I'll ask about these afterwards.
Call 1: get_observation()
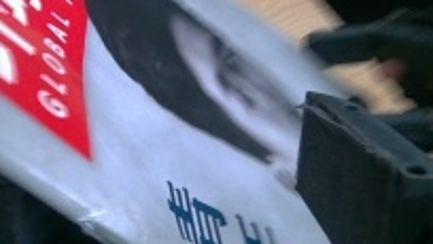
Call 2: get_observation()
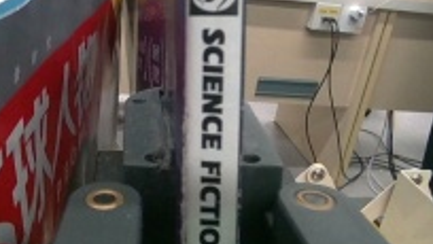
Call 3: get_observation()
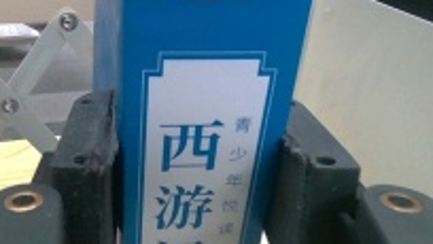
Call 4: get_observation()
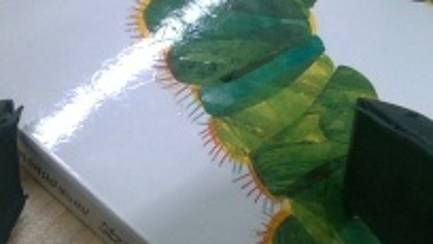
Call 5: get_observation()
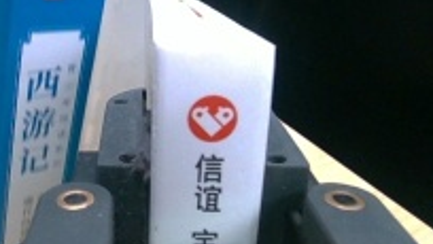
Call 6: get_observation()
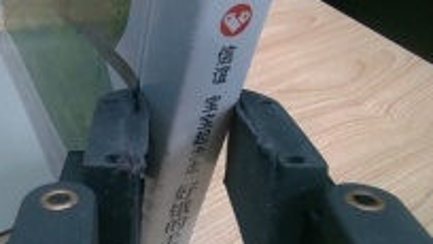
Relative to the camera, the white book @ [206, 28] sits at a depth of 3.0 in.
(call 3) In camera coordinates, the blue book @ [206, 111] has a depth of 3.1 in.
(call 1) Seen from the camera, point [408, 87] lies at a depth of 11.9 in.
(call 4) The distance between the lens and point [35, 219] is 4.0 in.
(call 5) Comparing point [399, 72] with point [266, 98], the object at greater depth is point [399, 72].
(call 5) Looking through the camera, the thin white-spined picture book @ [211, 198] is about 3.0 in away.
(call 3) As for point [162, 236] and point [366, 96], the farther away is point [366, 96].
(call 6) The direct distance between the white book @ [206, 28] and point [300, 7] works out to 14.1 in.
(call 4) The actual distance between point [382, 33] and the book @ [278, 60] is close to 1.5 in.
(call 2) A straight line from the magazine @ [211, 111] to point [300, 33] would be 60.7 in long.
